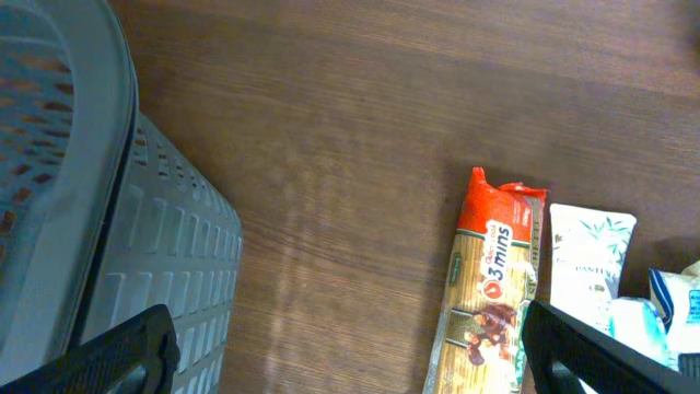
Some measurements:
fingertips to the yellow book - can't see any yellow book
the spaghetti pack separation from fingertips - 26.6 centimeters
